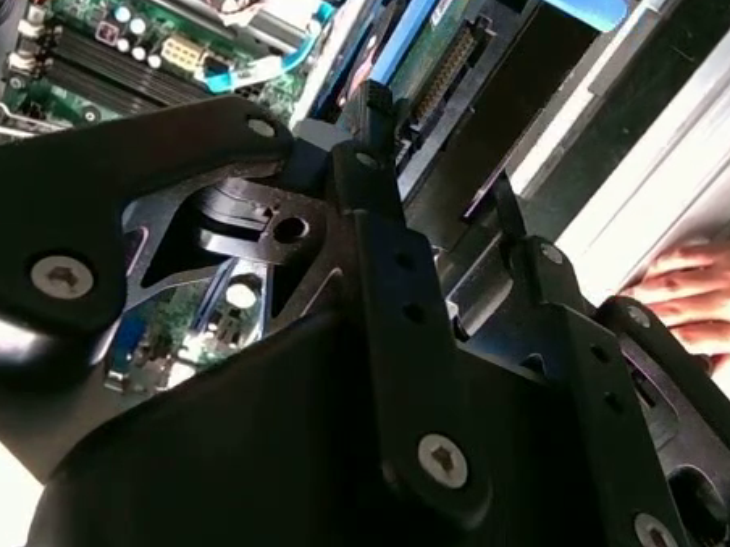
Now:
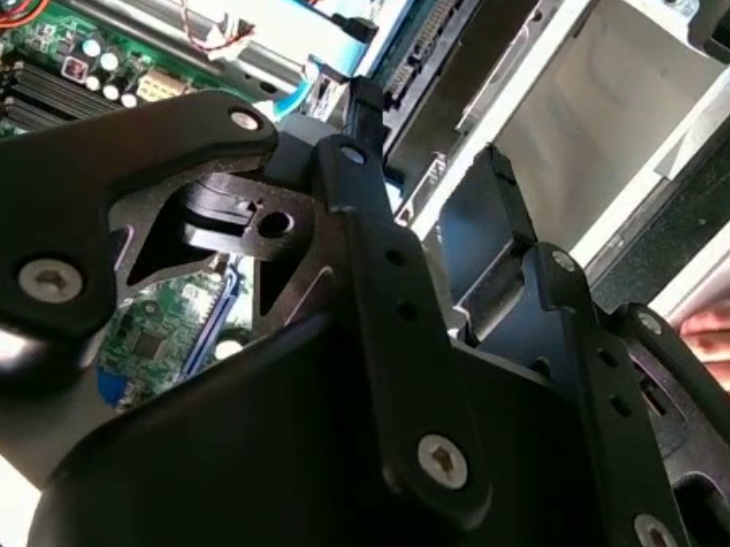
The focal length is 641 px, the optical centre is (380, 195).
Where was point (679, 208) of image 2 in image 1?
[606, 119]
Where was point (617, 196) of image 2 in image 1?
[560, 112]
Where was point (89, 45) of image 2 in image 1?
[120, 12]
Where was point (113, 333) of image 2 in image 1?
hidden
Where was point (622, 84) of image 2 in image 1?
hidden
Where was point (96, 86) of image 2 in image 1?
[125, 48]
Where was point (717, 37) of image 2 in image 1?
out of view
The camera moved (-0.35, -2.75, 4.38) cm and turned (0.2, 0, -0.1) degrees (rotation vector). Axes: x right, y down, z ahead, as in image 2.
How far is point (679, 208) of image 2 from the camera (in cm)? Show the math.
In image 1: (606, 119)
Lens distortion: small
Without the rotation = (606, 119) rotated by (-0.2, 0, 0.1) degrees = (606, 122)
Disparity in y = 122 − 208 = -86 px
Pixels from centre = 122 − 195 = -73 px
Depth = (focal length × move down − pixels from centre × move ahead) / disparity = (641 × (-2.75) − (-73) × 4.38) / (-86) = (-1762.75 − (-319.74)) / (-86) = -1443.01 / (-86) = 16.8 cm
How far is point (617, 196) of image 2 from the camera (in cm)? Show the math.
In image 1: (560, 112)
Lens distortion: small
Without the rotation = (560, 112) rotated by (-0.2, 0, 0.1) degrees = (560, 115)
Disparity in y = 115 − 196 = -81 px
Pixels from centre = 115 − 195 = -80 px
Depth = (focal length × move down − pixels from centre × move ahead) / disparity = (641 × (-2.75) − (-80) × 4.38) / (-81) = (-1762.75 − (-350.4)) / (-81) = -1412.35 / (-81) = 17.4 cm
